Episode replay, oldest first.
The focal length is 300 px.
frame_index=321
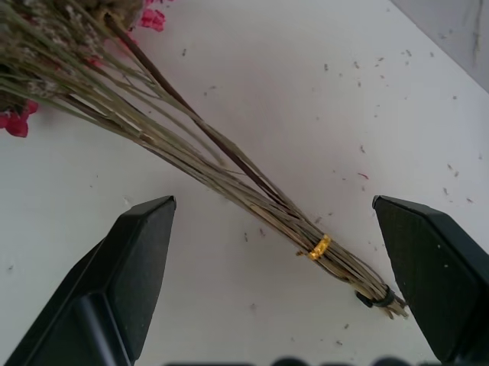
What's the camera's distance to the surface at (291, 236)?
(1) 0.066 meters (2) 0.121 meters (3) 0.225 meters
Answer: (2)
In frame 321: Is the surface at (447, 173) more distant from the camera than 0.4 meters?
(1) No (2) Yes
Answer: (1)
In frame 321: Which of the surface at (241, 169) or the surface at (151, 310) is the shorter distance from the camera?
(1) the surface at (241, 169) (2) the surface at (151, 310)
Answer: (2)
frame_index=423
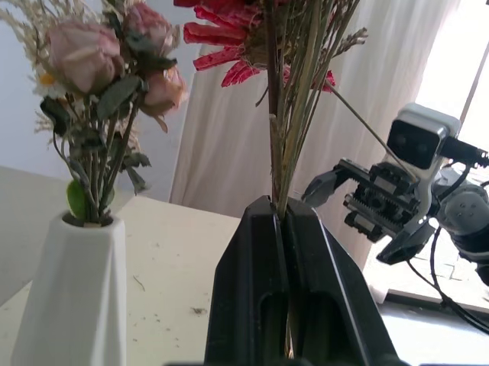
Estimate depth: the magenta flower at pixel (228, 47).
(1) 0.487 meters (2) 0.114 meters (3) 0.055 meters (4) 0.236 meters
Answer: (2)
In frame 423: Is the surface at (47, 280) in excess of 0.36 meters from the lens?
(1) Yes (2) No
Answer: (2)
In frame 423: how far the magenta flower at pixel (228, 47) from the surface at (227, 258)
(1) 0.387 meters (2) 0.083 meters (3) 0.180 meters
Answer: (2)
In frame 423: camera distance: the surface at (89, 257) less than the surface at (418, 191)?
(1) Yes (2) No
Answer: (1)
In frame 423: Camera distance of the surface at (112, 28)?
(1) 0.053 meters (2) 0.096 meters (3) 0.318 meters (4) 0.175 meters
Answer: (4)
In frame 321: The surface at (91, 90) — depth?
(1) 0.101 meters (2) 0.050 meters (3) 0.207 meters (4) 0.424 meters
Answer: (1)
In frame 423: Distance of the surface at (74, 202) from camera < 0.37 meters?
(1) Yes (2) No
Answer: (1)
